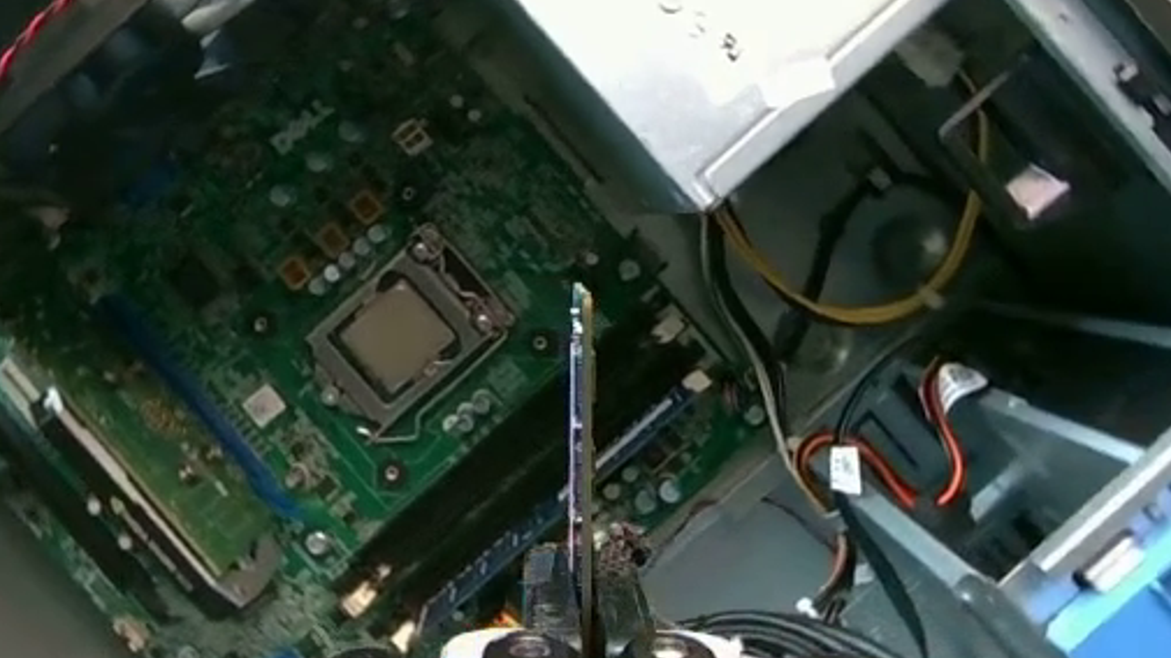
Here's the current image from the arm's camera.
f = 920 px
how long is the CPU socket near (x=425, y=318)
2.8 in
